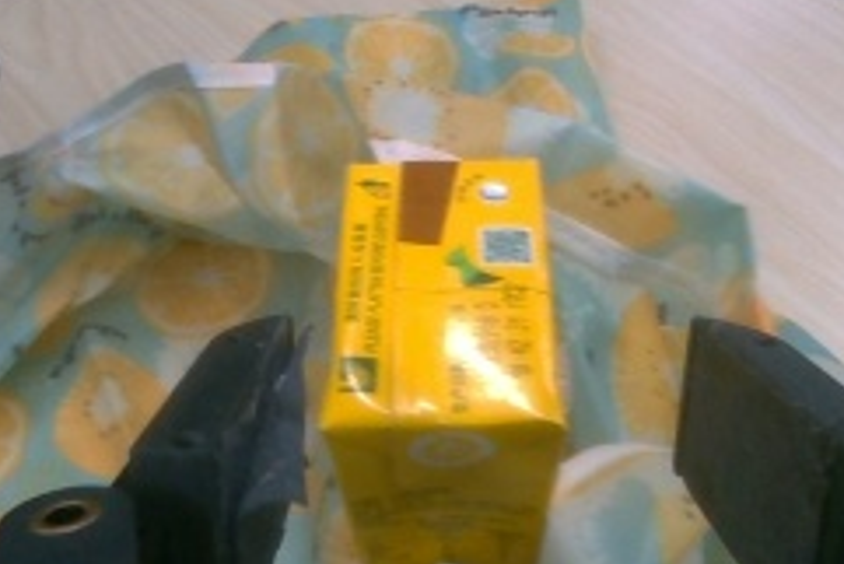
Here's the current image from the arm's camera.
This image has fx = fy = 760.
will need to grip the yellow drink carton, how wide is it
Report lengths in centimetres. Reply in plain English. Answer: I'd say 3.9 centimeters.
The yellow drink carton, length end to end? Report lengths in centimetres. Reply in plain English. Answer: It comes to about 8.3 centimeters.
